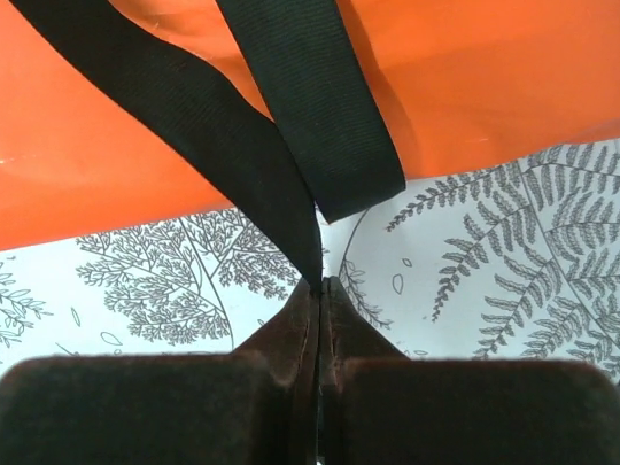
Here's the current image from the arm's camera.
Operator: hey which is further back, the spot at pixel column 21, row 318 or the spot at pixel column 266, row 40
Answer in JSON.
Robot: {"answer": "spot at pixel column 21, row 318"}
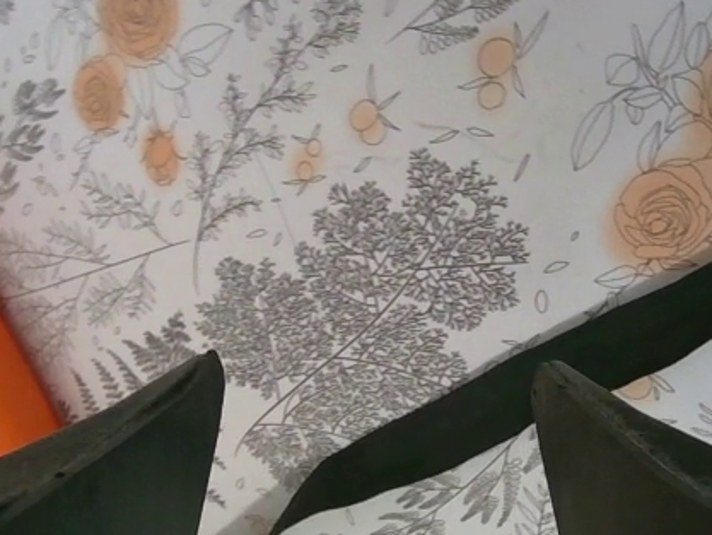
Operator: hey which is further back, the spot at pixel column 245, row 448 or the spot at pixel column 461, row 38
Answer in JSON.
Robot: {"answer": "spot at pixel column 245, row 448"}
